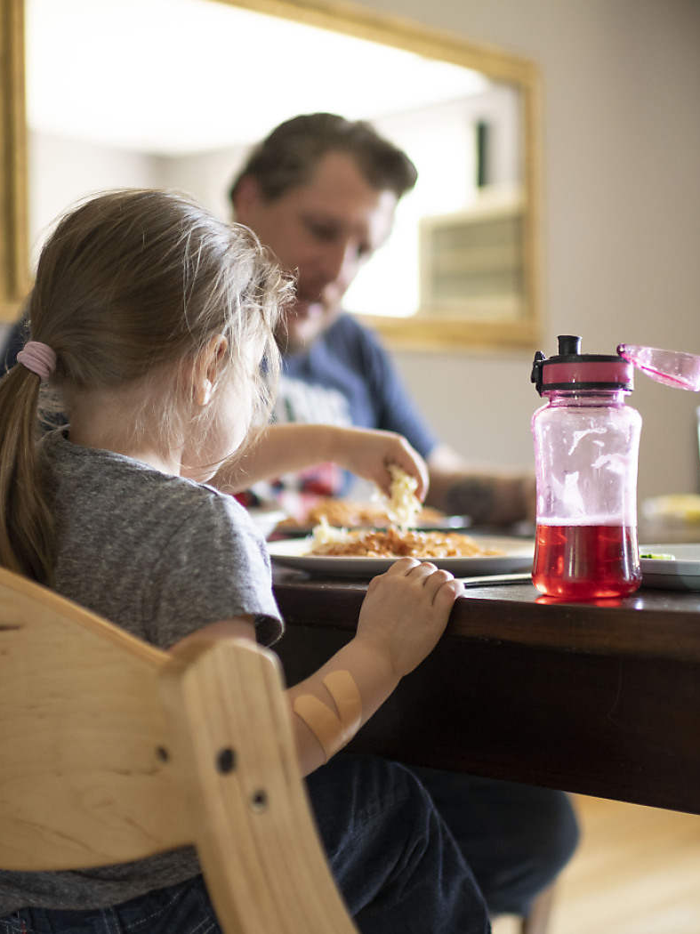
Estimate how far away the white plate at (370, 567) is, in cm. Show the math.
Endpoints: (270, 555), (534, 555)
Actual size: about 23.0 cm
Size in the image = 534 - 270 = 264 px
Focal length: about 1100 px
Distance from the camera = focal length * actual size / size in the image = 1100 * 23.0 / 264 = 95.8 cm
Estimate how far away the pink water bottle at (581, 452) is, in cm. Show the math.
Endpoints: (576, 335), (574, 600)
Actual size: about 18.6 cm
Size in the image = sqrt((576 - 574)^2 + (600 - 335)^2) = 265 px
Distance from the camera = focal length * actual size / size in the image = 1100 * 18.6 / 265 = 77.2 cm
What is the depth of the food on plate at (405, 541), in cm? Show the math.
Endpoints: (313, 537), (499, 553)
Actual size: about 17.5 cm
Size in the image = sqrt((499 - 313)^2 + (553 - 537)^2) = 187 px
Distance from the camera = focal length * actual size / size in the image = 1100 * 17.5 / 187 = 102.9 cm
